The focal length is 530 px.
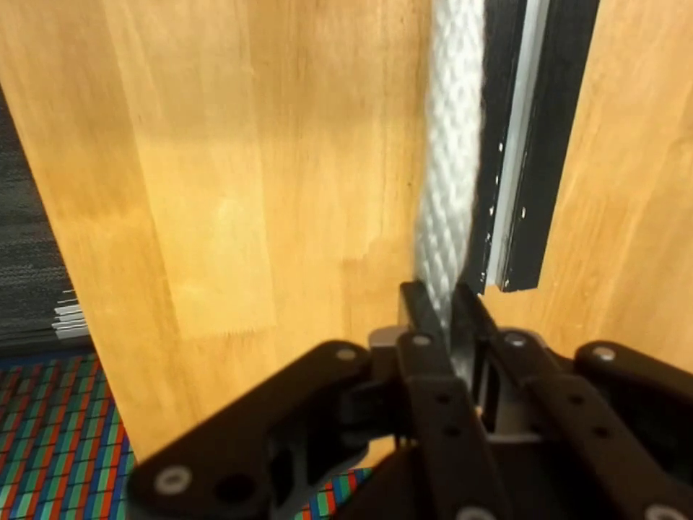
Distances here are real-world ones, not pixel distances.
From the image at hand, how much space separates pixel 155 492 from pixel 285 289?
339 mm

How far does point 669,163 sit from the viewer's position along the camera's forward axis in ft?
1.340

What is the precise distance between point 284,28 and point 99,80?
4.49 inches

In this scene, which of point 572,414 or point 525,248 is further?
point 525,248

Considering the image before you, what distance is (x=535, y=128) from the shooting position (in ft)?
1.023

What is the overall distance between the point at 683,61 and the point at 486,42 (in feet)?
0.570

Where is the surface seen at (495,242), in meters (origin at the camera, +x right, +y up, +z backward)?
(0.100, 0.012, -0.357)

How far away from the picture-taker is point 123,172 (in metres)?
0.346

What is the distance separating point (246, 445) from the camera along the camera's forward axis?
91mm

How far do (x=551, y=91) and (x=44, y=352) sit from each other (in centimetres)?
138.7

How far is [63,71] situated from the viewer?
30.9 cm

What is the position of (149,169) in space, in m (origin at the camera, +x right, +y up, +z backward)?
(-0.129, 0.059, -0.346)

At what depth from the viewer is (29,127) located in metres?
0.324

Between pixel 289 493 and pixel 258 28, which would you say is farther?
pixel 258 28

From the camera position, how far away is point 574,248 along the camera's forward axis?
443 millimetres

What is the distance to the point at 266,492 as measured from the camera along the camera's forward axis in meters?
0.085

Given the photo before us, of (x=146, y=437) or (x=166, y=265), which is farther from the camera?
(x=146, y=437)

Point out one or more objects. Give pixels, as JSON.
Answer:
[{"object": "rope", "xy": [455, 122]}]
